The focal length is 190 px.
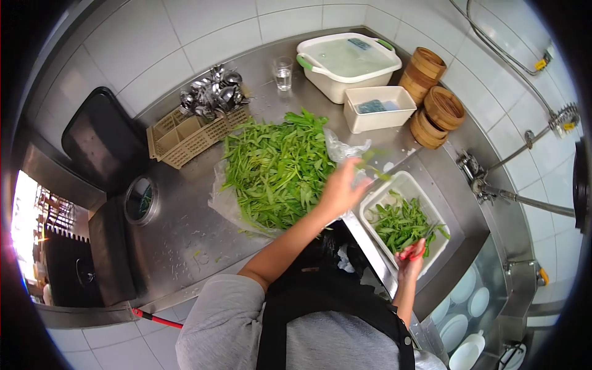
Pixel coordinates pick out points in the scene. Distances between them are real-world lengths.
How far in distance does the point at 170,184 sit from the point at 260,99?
1.665 ft

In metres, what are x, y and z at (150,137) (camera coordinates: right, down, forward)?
(-0.543, -0.175, 0.513)

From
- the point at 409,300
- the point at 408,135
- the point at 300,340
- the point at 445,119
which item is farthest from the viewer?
the point at 408,135

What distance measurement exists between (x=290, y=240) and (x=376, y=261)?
288mm

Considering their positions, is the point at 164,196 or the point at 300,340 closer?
the point at 300,340

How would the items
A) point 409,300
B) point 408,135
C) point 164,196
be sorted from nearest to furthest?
1. point 409,300
2. point 164,196
3. point 408,135

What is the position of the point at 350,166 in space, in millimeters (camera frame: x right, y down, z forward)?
(99, -36, 363)

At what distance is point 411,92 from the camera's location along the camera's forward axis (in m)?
0.60

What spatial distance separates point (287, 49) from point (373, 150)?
24.95 inches

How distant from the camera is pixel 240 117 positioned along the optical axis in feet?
2.07

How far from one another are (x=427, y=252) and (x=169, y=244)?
101.7 centimetres

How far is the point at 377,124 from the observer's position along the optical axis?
673mm

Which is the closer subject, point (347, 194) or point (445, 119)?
point (347, 194)

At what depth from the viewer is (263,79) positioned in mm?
767

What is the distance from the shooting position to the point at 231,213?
50.4cm

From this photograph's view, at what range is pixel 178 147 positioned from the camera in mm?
546

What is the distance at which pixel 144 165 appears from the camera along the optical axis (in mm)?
636

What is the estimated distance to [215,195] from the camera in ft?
1.76

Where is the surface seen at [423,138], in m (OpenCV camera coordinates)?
(0.495, -0.188, 0.627)

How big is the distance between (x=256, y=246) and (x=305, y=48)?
2.510ft

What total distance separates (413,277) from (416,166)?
66.1 cm

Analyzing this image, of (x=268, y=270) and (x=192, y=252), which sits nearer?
(x=268, y=270)

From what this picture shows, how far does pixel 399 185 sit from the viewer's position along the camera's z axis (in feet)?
2.56
